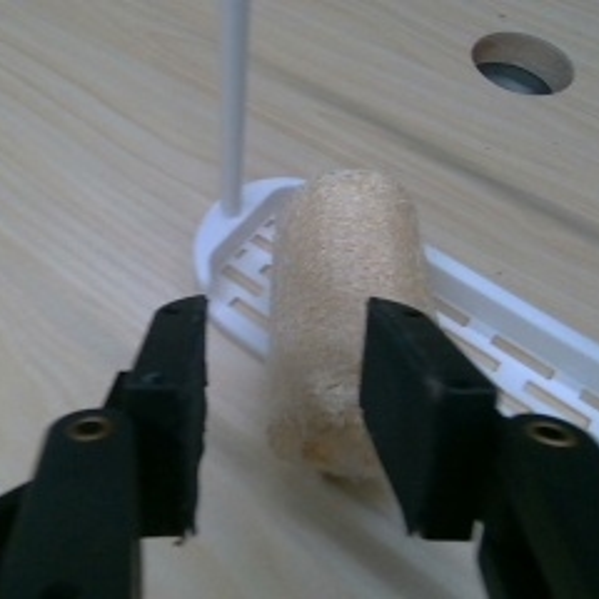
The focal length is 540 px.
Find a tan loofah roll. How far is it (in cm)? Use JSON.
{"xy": [348, 255], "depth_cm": 14.1}
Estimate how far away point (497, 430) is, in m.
0.07
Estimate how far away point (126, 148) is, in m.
0.23
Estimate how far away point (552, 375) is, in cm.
17.8
